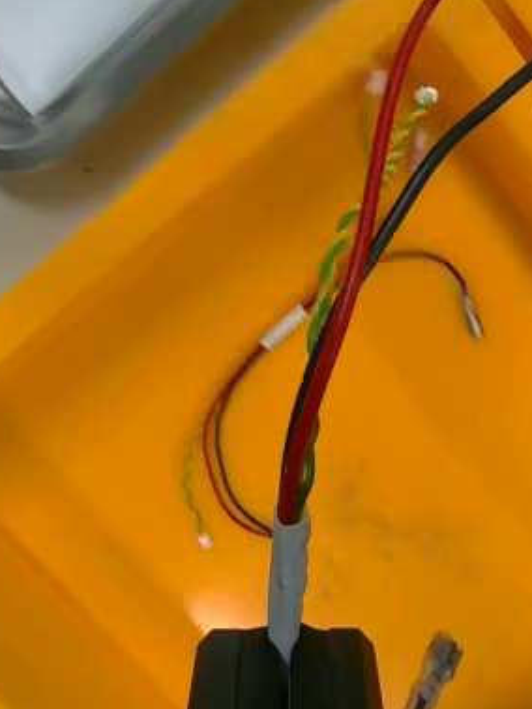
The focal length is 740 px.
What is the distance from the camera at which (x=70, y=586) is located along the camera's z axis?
35.9 centimetres

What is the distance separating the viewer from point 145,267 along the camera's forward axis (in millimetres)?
304

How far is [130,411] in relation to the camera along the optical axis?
0.33 m

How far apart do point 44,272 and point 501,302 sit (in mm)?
175

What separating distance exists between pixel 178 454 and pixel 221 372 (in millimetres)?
44

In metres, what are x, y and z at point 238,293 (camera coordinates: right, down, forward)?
(-0.011, -0.025, 0.304)

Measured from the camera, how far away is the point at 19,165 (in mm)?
272

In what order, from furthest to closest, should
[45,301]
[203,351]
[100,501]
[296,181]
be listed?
1. [100,501]
2. [203,351]
3. [296,181]
4. [45,301]

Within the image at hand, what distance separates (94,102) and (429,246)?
0.456 feet

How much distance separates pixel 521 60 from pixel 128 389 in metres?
0.20

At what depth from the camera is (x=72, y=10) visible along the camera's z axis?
272 millimetres

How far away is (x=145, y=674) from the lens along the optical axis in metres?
0.37

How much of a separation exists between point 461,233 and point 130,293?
137 mm

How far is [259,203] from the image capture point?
0.956ft

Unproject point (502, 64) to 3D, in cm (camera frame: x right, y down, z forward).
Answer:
(6.9, -8.4, 20.7)

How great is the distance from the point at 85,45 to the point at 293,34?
80 mm

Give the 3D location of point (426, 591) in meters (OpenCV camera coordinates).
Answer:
(0.073, 0.107, 0.343)

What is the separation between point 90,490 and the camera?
34.1 centimetres

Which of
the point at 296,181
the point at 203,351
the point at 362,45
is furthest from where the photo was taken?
the point at 203,351

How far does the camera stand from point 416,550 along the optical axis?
33.6 centimetres

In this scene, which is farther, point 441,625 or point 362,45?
point 441,625

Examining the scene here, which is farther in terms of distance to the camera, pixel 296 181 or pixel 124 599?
pixel 124 599

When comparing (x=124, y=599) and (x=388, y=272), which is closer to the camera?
(x=388, y=272)
